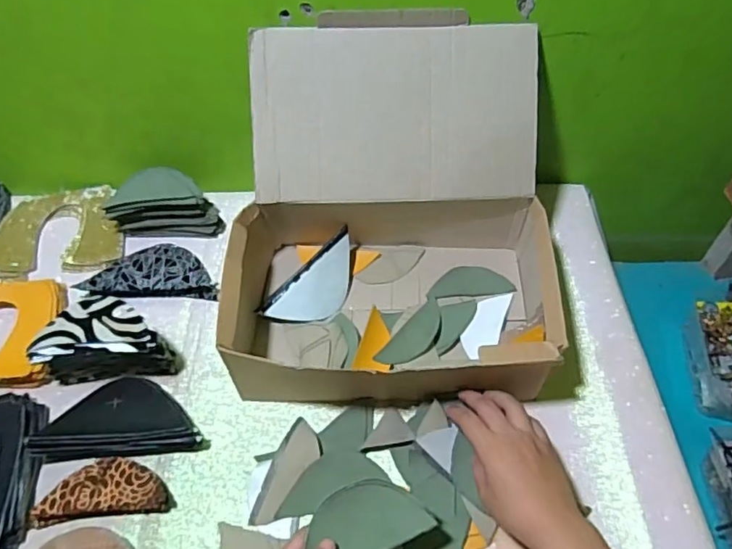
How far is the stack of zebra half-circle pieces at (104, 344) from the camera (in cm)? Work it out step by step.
Opposite edges: (27, 357), (170, 344)
Actual size ≈ 15.2 cm
Apparent size = √((170 − 27)² + (357 − 344)²) = 144 px
Focal length ≈ 540 px
Distance = focal length × actual size / apparent size = 540 × 15.2 / 144 = 57.0 cm
